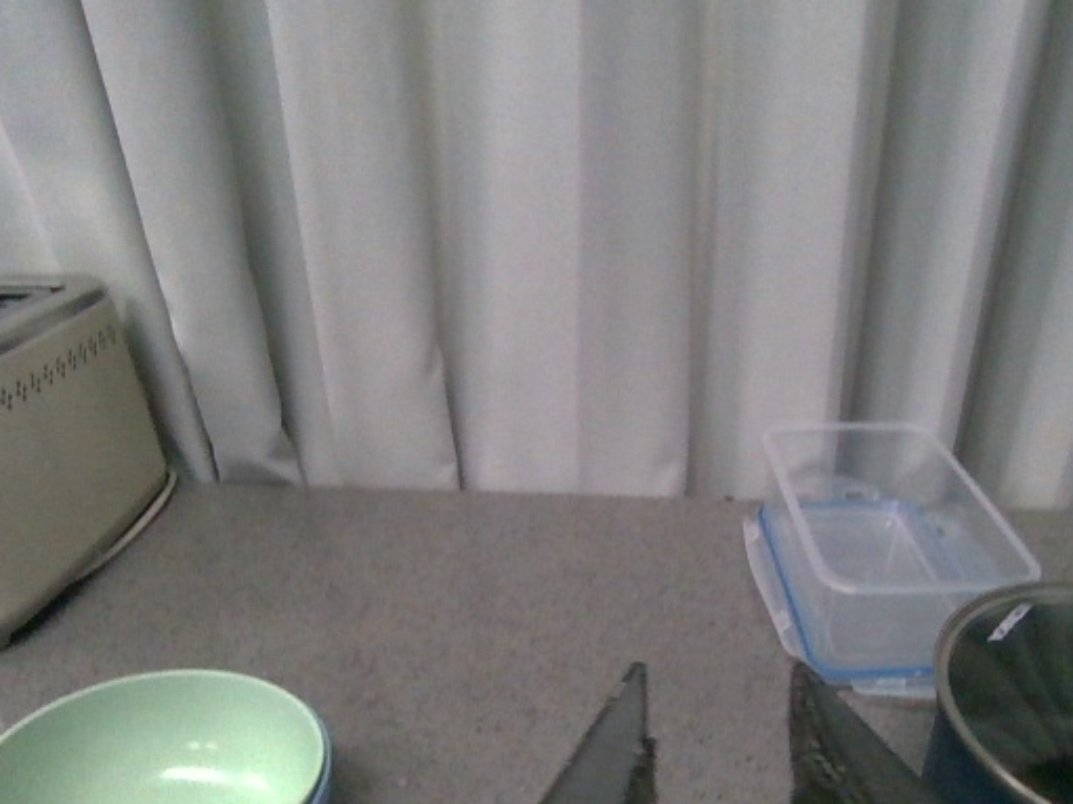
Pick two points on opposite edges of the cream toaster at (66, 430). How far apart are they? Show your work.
Real span ≈ 21.7 cm
Endpoints: (66, 280), (66, 586)
Apparent span = 586 - 280 = 306 px
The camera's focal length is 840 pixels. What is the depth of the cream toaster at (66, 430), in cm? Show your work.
Distance = focal length * real span / apparent span = 840 * 21.7 / 306 = 59.6 cm
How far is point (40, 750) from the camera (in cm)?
36.9
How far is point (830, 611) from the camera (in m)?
0.468
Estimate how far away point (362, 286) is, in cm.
60.2
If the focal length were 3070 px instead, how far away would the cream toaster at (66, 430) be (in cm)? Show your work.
Distance = focal length * real span / apparent span = 3070 * 21.7 / 306 = 217.7 cm
